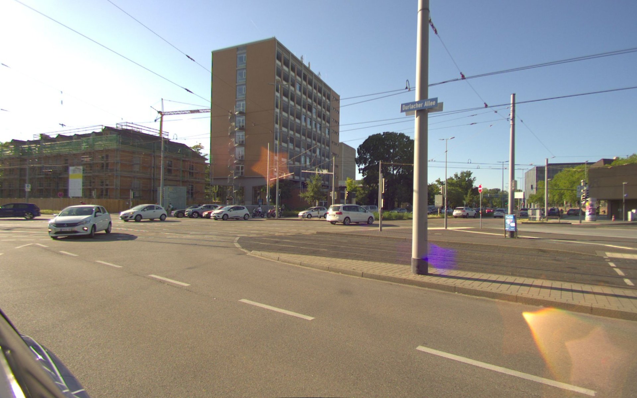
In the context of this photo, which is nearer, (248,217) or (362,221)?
(362,221)

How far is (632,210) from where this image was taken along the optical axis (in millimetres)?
47961

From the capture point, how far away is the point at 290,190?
237ft

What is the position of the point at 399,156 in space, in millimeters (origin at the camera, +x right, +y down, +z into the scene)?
(20166, -9392, 77768)

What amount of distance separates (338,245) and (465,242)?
5716mm

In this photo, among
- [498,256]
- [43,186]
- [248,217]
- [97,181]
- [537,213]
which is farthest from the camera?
[43,186]

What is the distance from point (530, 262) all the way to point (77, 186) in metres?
60.3

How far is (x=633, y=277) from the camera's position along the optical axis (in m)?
8.28

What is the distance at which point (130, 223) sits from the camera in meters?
27.4

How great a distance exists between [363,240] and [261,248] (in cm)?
571

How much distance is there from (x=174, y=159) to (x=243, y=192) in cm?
1882

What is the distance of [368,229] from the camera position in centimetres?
2293

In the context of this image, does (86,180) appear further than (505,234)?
Yes

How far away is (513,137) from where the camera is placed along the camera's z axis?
18.1m

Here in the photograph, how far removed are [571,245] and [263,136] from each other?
219 feet

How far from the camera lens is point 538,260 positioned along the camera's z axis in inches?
422

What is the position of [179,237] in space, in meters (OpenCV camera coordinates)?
(-6.69, 1.91, 16.49)

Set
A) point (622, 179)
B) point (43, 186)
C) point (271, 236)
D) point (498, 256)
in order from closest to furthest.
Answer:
point (498, 256), point (271, 236), point (622, 179), point (43, 186)

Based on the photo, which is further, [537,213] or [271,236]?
[537,213]

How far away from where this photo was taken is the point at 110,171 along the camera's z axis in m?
53.5

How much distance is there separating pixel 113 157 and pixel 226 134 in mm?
29429

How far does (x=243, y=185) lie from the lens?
253ft

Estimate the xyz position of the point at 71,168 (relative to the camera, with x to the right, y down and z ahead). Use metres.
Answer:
(-43.59, -5.20, 59.71)
